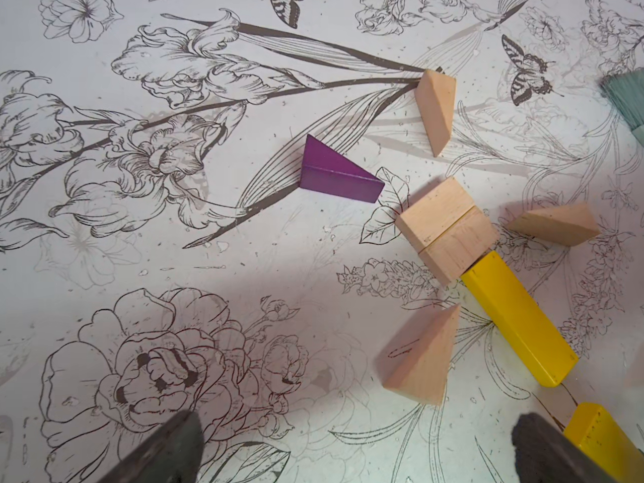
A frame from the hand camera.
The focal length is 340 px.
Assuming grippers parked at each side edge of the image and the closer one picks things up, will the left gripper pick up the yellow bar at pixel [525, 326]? no
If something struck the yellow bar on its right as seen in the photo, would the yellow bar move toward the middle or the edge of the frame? the middle
